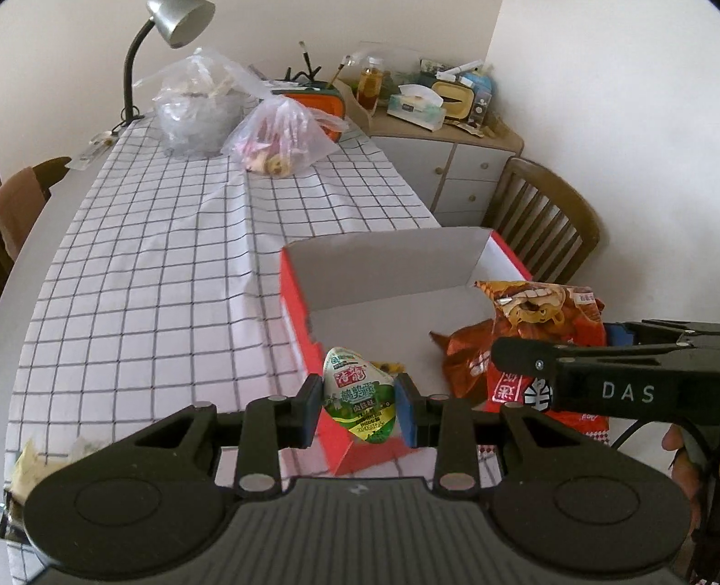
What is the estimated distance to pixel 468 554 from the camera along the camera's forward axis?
40 mm

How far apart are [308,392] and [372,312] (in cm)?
31.6

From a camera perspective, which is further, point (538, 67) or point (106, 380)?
point (538, 67)

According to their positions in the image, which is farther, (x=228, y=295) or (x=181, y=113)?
(x=181, y=113)

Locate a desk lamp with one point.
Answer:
(175, 22)

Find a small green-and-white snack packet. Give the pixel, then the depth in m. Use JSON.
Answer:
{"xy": [360, 400], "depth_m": 0.143}

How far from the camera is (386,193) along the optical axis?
64.4cm

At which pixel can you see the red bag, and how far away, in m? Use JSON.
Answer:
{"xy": [540, 316], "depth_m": 0.173}

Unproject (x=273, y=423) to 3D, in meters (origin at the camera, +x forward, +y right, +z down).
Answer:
(0.084, -0.023, 0.035)

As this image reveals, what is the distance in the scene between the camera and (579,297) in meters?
0.180

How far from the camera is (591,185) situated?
0.813 meters

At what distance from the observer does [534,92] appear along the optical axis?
0.911 meters

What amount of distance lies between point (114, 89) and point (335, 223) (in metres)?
0.862

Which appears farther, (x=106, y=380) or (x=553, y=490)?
(x=106, y=380)

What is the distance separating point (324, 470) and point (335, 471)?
0.029m

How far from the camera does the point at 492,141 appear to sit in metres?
1.013

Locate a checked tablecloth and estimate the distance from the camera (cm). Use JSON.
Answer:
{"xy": [157, 271], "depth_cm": 41.3}

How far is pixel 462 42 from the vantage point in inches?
38.40

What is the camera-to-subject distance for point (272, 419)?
86 millimetres

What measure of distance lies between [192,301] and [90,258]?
213 mm

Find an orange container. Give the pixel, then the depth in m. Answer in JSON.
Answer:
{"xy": [324, 103], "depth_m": 0.634}

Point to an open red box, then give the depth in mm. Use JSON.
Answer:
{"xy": [294, 288], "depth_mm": 294}

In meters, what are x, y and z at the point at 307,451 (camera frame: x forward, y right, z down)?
(0.296, -0.050, 0.150)
